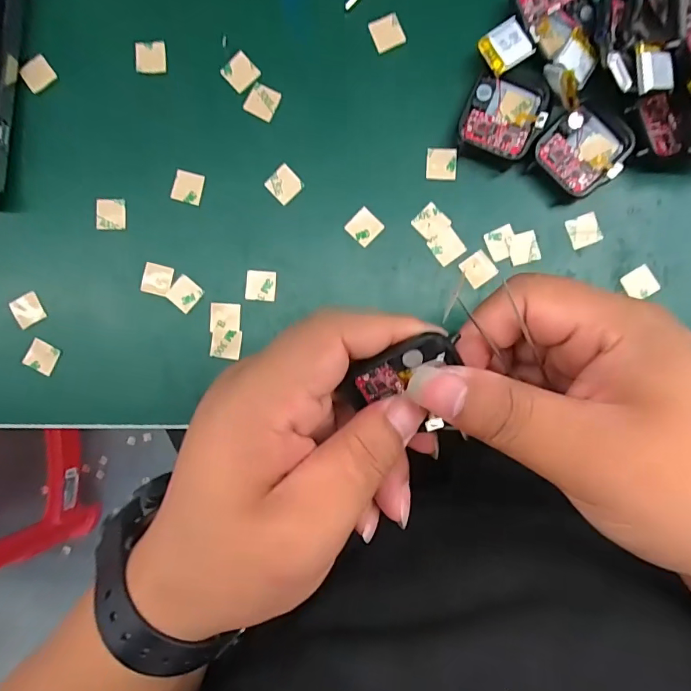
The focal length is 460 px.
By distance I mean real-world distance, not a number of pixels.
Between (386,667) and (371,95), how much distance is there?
266 mm

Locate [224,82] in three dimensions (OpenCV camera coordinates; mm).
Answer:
(-63, -136, 238)

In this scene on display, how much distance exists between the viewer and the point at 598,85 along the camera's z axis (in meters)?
0.224

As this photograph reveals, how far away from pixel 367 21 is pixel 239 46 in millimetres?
67

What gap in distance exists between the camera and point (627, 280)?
0.774 ft

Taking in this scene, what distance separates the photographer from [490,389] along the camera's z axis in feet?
0.506

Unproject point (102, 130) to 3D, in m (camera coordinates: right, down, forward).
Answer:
(-0.126, -0.111, 0.239)

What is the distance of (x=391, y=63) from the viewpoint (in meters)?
0.238

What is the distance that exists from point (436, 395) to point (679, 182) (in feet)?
0.619

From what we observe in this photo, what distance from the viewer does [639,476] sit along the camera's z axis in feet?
0.453

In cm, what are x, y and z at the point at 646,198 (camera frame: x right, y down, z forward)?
(15.3, -7.5, 23.4)

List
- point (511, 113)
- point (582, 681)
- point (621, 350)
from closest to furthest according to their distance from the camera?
point (621, 350)
point (582, 681)
point (511, 113)

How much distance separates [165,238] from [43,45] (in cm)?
11.8

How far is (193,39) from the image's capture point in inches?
9.37

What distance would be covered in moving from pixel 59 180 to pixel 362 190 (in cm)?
15.7

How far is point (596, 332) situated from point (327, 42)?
0.196 m

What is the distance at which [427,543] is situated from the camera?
231 millimetres

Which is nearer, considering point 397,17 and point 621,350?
point 621,350

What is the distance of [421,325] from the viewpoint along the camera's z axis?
163 millimetres

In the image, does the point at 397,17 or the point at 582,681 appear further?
the point at 397,17

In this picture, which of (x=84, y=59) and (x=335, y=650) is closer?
(x=335, y=650)

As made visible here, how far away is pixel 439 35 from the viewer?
23.8cm

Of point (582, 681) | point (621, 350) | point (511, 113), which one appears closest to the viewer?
point (621, 350)
